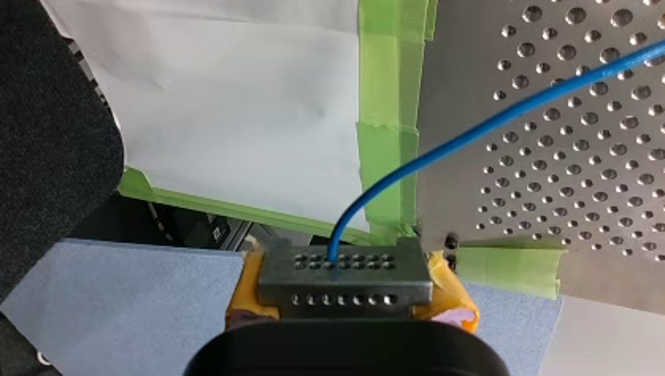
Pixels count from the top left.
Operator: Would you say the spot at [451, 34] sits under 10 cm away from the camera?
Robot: No.
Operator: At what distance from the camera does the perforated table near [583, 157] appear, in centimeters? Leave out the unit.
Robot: 29.1
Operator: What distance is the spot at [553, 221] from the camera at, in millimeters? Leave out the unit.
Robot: 335
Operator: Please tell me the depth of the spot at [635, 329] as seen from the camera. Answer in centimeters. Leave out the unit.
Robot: 39.5
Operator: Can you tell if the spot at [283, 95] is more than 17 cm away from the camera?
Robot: Yes.
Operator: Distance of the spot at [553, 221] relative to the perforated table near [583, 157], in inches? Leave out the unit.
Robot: 2.4
